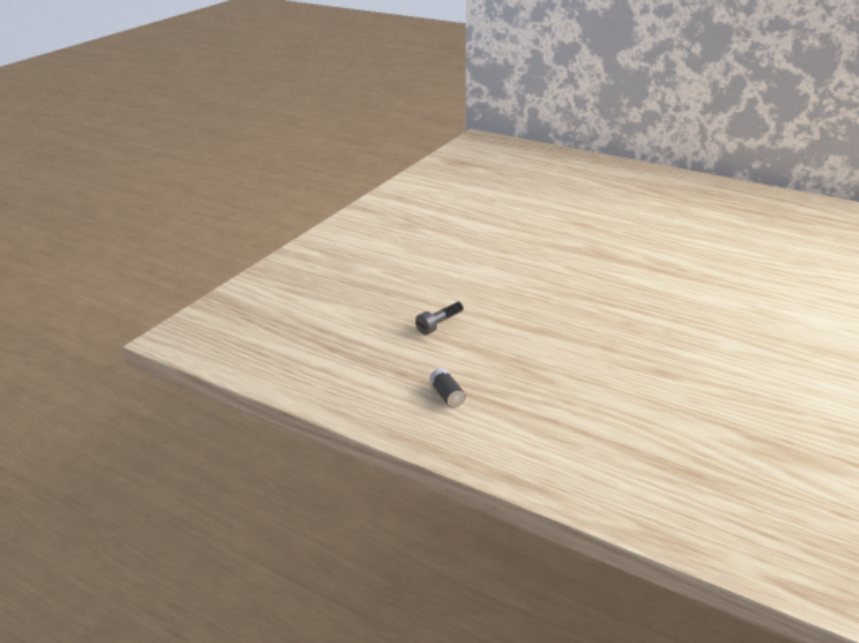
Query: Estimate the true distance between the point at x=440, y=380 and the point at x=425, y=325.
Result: 5 inches
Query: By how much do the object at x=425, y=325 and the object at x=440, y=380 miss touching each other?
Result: 4 inches
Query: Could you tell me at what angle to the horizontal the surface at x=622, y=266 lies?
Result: 0°
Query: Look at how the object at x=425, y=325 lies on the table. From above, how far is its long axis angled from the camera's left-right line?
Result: 42°
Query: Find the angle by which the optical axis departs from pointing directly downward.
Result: 58°
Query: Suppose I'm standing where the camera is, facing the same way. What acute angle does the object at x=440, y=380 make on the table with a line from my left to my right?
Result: 66°
